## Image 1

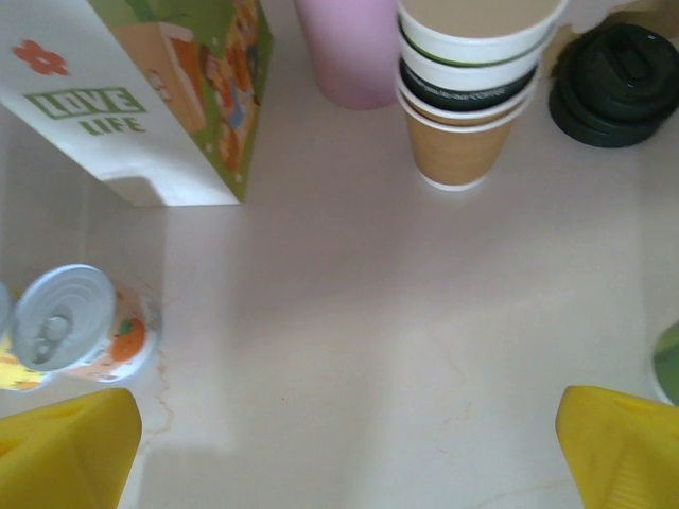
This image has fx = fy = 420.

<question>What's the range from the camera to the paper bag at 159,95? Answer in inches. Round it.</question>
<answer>approx. 10 in</answer>
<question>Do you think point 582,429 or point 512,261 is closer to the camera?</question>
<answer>point 582,429</answer>
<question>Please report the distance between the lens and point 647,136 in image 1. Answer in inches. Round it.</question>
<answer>approx. 13 in</answer>
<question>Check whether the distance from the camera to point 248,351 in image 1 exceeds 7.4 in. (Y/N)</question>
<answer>Y</answer>
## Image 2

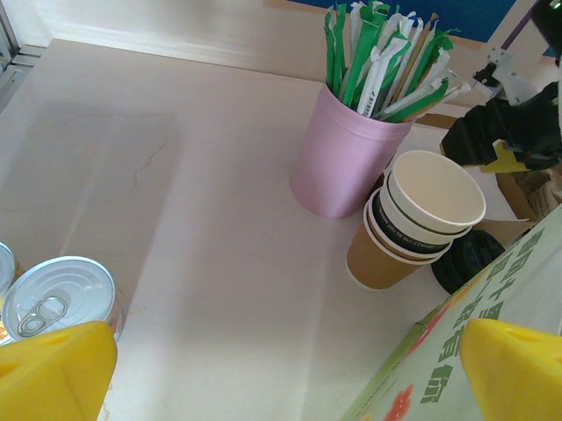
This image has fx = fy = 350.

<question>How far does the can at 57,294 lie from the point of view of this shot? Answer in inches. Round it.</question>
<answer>approx. 10 in</answer>
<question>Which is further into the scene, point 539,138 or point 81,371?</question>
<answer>point 539,138</answer>
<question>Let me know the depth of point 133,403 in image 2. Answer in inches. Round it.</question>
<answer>approx. 11 in</answer>
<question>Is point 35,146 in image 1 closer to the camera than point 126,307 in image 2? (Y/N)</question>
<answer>N</answer>
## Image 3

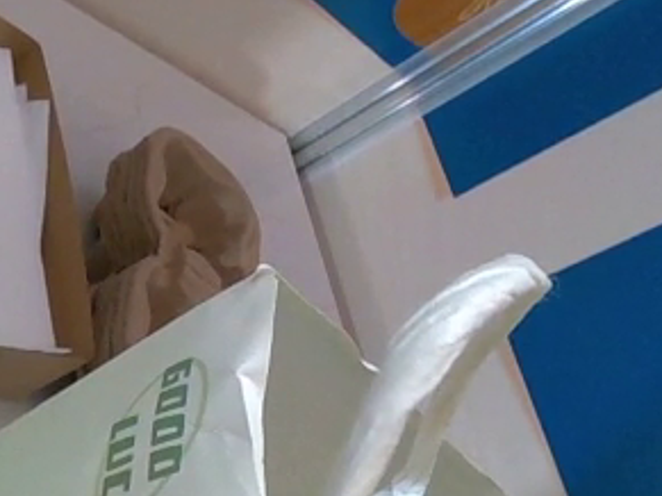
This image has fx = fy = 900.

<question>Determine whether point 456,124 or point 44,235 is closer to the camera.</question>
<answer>point 44,235</answer>
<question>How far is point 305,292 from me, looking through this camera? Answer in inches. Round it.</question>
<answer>approx. 32 in</answer>
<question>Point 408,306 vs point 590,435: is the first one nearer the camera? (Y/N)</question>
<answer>N</answer>
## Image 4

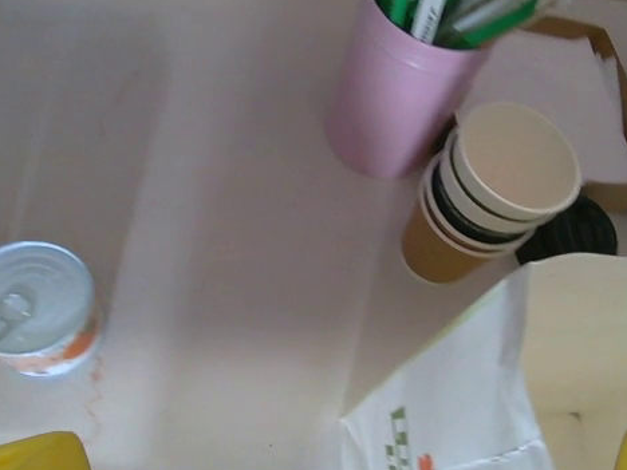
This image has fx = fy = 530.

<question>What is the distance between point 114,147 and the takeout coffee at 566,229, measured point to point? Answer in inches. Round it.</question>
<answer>approx. 16 in</answer>
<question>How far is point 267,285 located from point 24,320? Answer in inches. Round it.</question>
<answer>approx. 7 in</answer>
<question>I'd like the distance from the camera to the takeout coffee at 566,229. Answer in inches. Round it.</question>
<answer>approx. 18 in</answer>
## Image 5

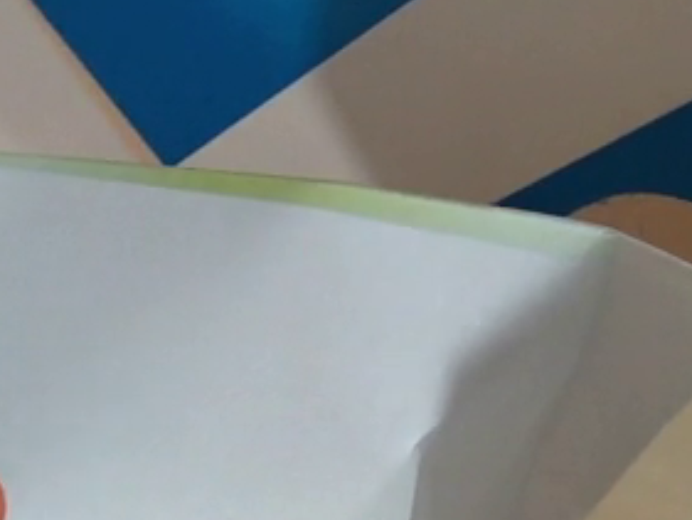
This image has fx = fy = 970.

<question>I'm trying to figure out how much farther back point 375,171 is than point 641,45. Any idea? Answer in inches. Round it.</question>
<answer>approx. 4 in</answer>
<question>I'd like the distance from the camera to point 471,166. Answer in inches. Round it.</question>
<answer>approx. 23 in</answer>
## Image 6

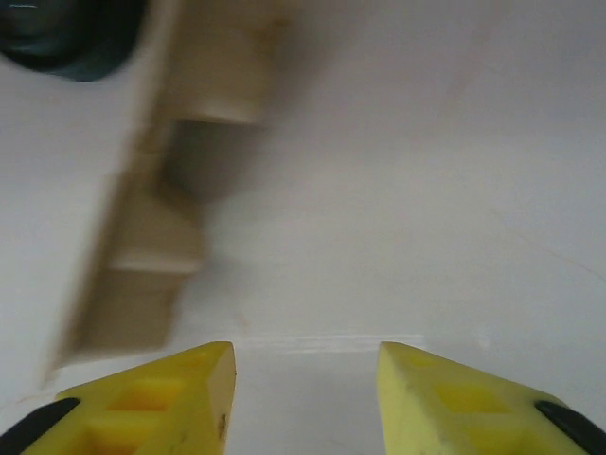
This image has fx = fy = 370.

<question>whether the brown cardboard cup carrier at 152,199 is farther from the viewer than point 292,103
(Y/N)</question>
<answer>N</answer>
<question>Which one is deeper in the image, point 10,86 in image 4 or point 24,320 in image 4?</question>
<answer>point 10,86 in image 4</answer>
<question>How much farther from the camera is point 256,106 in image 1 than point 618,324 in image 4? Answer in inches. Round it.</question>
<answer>7 in</answer>
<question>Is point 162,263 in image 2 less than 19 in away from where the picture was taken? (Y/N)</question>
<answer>Y</answer>
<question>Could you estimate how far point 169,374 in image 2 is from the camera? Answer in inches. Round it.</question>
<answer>approx. 12 in</answer>
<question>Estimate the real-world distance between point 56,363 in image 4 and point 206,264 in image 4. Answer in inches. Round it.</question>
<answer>approx. 5 in</answer>
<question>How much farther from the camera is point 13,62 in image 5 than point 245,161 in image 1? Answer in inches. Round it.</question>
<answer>11 in</answer>
